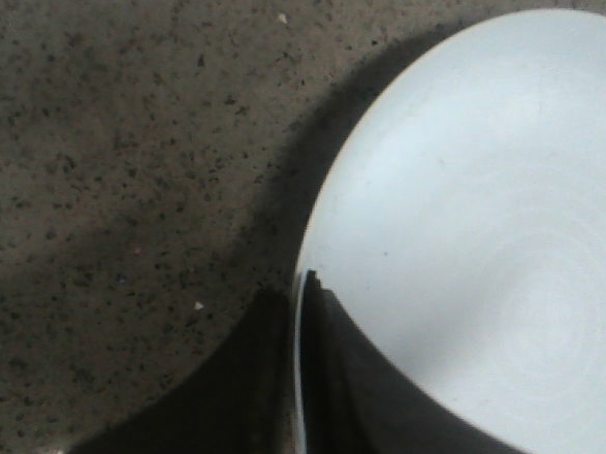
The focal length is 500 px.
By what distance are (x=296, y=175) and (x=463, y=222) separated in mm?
55

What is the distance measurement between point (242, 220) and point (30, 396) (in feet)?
0.23

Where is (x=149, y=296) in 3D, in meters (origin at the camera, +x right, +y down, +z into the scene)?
(-0.042, 0.019, 0.139)

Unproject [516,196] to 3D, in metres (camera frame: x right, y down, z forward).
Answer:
(0.070, -0.010, 0.166)

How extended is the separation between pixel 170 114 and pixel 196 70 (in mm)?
15

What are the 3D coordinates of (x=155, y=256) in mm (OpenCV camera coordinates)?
(-41, 8, 140)

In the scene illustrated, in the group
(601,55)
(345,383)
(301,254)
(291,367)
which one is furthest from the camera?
(601,55)

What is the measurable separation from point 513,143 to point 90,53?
13.2cm

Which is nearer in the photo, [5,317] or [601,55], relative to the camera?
[5,317]

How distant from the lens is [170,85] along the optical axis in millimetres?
145

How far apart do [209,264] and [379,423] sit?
8.5cm

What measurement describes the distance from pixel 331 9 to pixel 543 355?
13.1 cm

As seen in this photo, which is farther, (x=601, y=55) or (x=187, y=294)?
(x=601, y=55)

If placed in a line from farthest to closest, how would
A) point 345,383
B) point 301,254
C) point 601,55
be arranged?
point 601,55
point 301,254
point 345,383

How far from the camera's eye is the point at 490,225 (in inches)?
6.44

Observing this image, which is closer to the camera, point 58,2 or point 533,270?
point 58,2

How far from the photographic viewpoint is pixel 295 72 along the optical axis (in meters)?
0.15

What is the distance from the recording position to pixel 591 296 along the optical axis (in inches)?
6.88

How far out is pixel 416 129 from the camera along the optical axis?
0.507 ft

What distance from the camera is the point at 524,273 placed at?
16.7 centimetres

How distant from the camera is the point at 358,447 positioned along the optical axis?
0.219 ft

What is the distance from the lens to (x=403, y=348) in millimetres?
153

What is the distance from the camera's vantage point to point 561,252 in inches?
6.75
